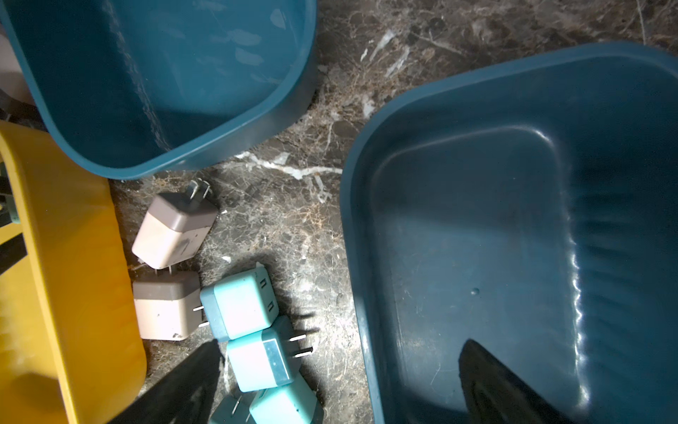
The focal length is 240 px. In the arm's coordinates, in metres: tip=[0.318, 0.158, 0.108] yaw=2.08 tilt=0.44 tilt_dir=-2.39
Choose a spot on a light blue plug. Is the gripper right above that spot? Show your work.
Light blue plug: at (288, 404)
Going straight down, the gripper lands at: (350, 279)
Error right in the picture ≈ -0.044 m
Error up in the picture ≈ -0.082 m
Picture right, in the arm's axes = (cos(yaw), sin(yaw)) = (cos(2.08), sin(2.08)) = (-0.487, 0.873)
Picture up, in the arm's axes = (-sin(yaw), cos(yaw)) = (-0.873, -0.487)
Move = error right * picture right + error up * picture up = -0.044 * (-0.487, 0.873) + (-0.082) * (-0.873, -0.487) = (0.093, 0.002) m
Target = tip + move = (0.318, 0.158) + (0.093, 0.002) = (0.411, 0.160) m
Length of the move = sqrt(0.093^2 + 0.002^2) = 0.093 m
Lined up (within 0.02 m)? 0.093 >= 0.02, so no
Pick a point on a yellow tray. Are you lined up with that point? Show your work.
Yellow tray: at (71, 348)
Going straight down, the gripper lands at: (350, 279)
Error right in the picture ≈ -0.178 m
Error up in the picture ≈ -0.034 m
Picture right, in the arm's axes = (cos(yaw), sin(yaw)) = (cos(2.08), sin(2.08)) = (-0.487, 0.873)
Picture up, in the arm's axes = (-sin(yaw), cos(yaw)) = (-0.873, -0.487)
Move = error right * picture right + error up * picture up = -0.178 * (-0.487, 0.873) + (-0.034) * (-0.873, -0.487) = (0.116, -0.139) m
Target = tip + move = (0.318, 0.158) + (0.116, -0.139) = (0.434, 0.019) m
Length of the move = sqrt(0.116^2 + (-0.139)^2) = 0.181 m
Lined up (within 0.02 m)? 0.181 >= 0.02, so no
